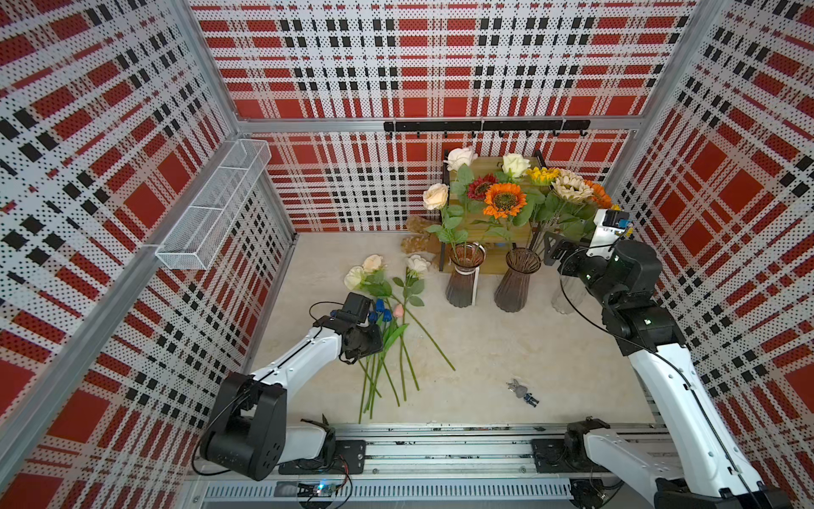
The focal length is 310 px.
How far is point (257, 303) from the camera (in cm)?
105.7
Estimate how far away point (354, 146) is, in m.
1.00
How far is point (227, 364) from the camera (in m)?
0.89
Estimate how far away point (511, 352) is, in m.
0.93
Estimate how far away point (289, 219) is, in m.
1.24
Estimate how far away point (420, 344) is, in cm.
94.6
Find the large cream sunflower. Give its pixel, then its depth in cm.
(569, 184), 75.6 cm
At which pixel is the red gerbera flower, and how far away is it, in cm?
(477, 187), 79.2 cm
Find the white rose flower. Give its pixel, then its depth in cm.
(515, 165), 80.1 cm
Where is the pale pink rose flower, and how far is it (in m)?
(461, 159), 0.796 m
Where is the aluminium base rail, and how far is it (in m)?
(532, 449), 0.759 m
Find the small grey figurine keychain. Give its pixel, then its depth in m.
(520, 390), 0.835 m
